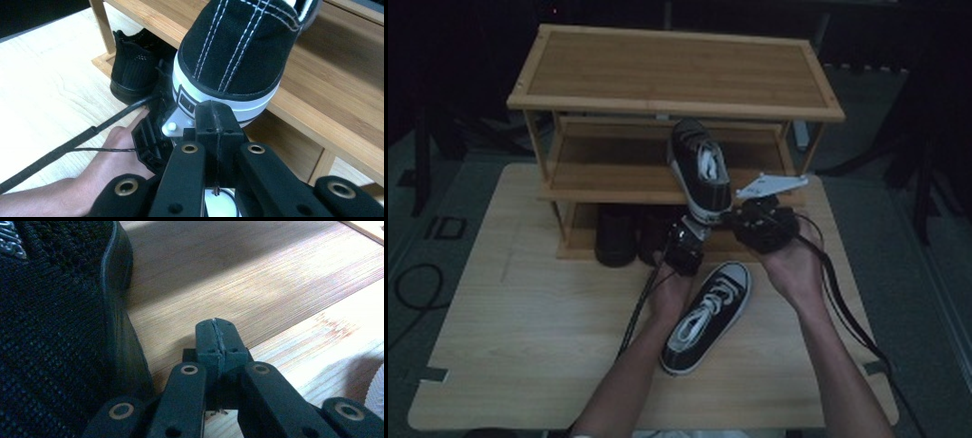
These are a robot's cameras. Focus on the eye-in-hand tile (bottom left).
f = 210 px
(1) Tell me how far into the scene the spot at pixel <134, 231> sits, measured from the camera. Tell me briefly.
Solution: Roughly 18.7 centimetres from the viewpoint.
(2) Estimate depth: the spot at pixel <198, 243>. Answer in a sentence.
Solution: It's roughly 17.1 centimetres from the lens.
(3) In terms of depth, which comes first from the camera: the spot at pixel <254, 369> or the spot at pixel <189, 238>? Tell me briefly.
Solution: The spot at pixel <254, 369>, I think.
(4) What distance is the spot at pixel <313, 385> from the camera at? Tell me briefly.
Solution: Depth: 10.5 centimetres.
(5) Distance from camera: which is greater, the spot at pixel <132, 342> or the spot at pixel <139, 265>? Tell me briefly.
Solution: Probably the spot at pixel <139, 265>.
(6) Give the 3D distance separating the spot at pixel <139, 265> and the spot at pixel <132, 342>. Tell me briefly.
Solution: roughly 8.5 centimetres
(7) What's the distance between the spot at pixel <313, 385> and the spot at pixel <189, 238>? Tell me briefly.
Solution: Approximately 14.3 centimetres.
